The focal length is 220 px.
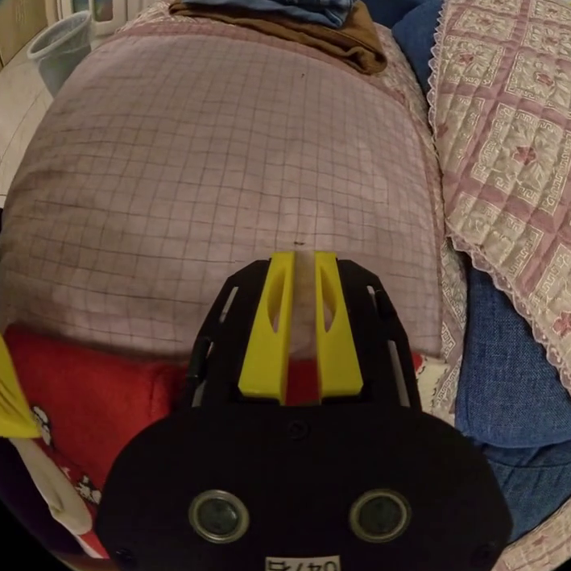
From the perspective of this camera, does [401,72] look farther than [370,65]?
Yes

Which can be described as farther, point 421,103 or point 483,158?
point 421,103

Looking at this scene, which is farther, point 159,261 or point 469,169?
point 469,169

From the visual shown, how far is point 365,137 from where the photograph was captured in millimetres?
270

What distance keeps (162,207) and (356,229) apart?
21.4 cm

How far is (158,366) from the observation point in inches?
6.67

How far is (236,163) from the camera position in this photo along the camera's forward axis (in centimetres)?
21.6

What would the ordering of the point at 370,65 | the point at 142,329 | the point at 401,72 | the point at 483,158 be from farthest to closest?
the point at 401,72 → the point at 370,65 → the point at 483,158 → the point at 142,329

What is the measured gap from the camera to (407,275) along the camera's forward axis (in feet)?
0.89

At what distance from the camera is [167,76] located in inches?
7.55

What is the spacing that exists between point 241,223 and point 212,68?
9.36 inches

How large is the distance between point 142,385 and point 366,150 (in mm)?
373

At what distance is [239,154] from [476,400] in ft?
1.60

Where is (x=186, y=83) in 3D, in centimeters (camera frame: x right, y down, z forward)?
(-13.8, -24.7, 19.9)

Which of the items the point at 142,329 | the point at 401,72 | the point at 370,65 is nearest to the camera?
the point at 142,329

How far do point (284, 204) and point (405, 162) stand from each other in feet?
0.75

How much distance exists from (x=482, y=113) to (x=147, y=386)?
21.95 inches

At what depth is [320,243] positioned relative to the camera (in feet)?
0.78

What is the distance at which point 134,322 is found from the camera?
182 mm

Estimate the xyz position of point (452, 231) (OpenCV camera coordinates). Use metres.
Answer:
(0.260, -0.079, 0.283)

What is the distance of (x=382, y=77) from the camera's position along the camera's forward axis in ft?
1.00

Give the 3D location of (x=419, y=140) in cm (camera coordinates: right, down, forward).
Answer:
(24.6, -26.5, 31.1)

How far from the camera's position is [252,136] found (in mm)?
222
